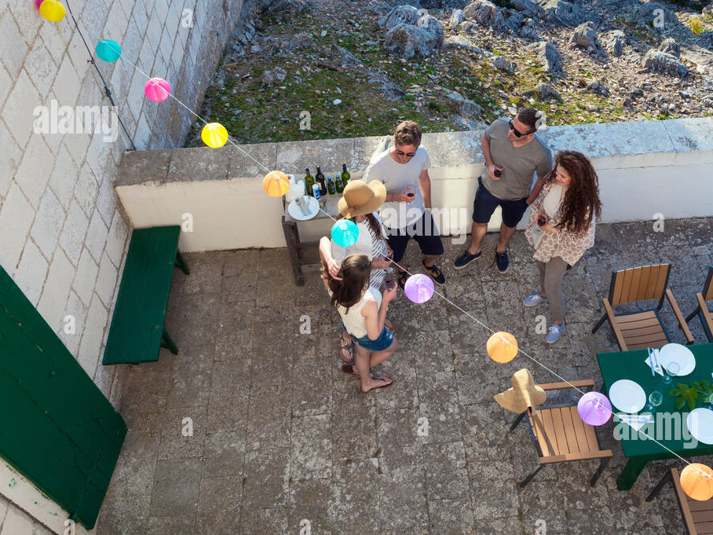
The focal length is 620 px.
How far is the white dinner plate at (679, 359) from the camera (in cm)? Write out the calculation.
Opposite edges: (659, 360), (695, 360)
True size ≈ 25.8 cm
Size in pixels = 695 − 659 = 36 px
Distance from the camera = focal length × true size ÷ size in pixels = 620 × 25.8 ÷ 36 = 444.3 cm
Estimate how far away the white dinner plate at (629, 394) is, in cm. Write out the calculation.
Opposite edges: (608, 396), (646, 396)
True size ≈ 26.2 cm
Size in pixels = 646 − 608 = 38 px
Distance from the camera = focal length × true size ÷ size in pixels = 620 × 26.2 ÷ 38 = 427.5 cm
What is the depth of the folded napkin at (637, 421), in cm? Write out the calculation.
Opposite edges: (617, 419), (654, 418)
True size ≈ 24.6 cm
Size in pixels = √((654 − 617)² + (419 − 418)²) = 37 px
Distance from the camera = focal length × true size ÷ size in pixels = 620 × 24.6 ÷ 37 = 412.2 cm
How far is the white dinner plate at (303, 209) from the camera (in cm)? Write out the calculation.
Opposite edges: (287, 208), (320, 208)
True size ≈ 26.9 cm
Size in pixels = 320 − 287 = 33 px
Distance from the camera = focal length × true size ÷ size in pixels = 620 × 26.9 ÷ 33 = 505.4 cm
